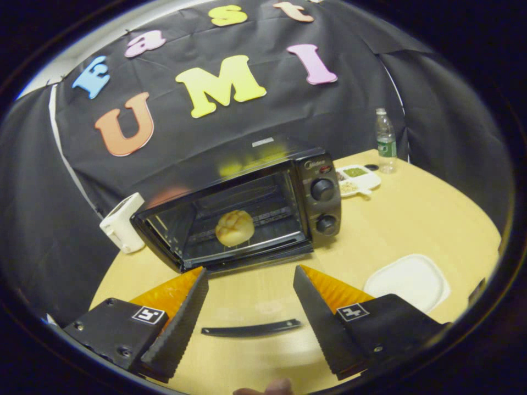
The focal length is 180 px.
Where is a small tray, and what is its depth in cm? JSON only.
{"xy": [356, 178], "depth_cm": 43.8}
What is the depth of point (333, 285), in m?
0.099
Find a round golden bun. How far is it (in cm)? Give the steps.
Position in the image: (235, 228)
Endpoints: (216, 236), (252, 220)
Size in pixels = √((252 − 216)² + (236 − 220)²) = 39 px
Actual size ≈ 8.5 cm
Depth = focal length × actual size / size in pixels = 180 × 8.5 / 39 = 39.2 cm
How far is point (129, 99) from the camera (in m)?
0.546
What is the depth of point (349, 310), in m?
0.063
